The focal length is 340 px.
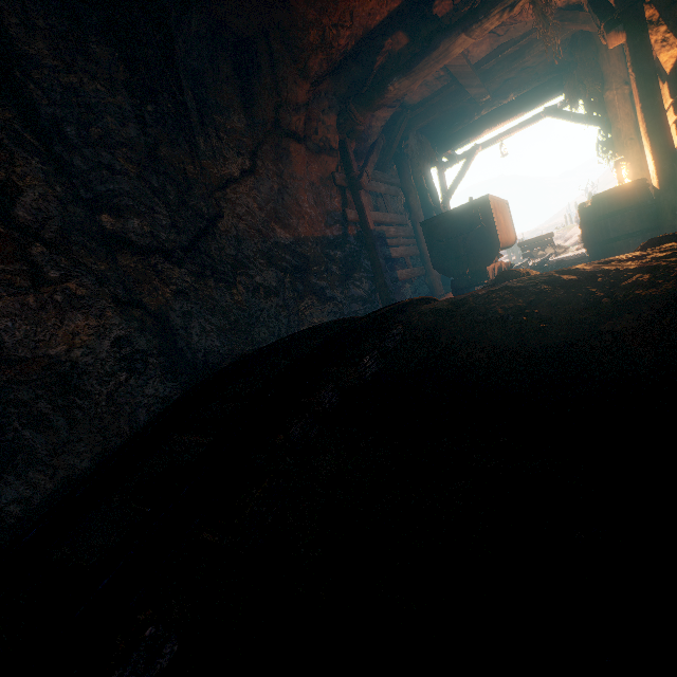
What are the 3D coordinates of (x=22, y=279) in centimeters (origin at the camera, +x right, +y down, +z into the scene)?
(-263, -49, 281)

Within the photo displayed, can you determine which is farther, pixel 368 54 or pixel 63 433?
pixel 368 54

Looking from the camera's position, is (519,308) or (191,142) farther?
(191,142)

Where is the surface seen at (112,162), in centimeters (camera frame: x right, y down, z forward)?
(-241, -188, 362)

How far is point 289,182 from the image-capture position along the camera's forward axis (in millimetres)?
5863

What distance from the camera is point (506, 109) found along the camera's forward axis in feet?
28.7

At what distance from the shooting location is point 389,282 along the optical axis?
683cm

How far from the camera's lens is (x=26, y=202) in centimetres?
289

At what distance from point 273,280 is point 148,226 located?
2094mm

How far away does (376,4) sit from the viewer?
4691 millimetres

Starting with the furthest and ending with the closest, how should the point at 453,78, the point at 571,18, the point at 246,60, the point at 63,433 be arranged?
the point at 453,78, the point at 571,18, the point at 246,60, the point at 63,433

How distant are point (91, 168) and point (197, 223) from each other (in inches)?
46.2

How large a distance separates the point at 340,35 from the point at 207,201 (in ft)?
10.2

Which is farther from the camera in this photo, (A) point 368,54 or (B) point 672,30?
(A) point 368,54

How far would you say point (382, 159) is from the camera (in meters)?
8.02

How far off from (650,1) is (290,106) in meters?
4.66

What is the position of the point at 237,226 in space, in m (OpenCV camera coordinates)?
(-1.48, -1.64, 4.97)

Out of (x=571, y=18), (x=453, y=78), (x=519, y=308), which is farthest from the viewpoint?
(x=453, y=78)

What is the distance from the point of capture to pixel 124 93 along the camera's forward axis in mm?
3836

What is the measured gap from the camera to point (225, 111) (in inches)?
196

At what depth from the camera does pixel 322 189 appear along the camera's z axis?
652 cm

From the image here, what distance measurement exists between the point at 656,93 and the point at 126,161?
242 inches

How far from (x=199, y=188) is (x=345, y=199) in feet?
10.7
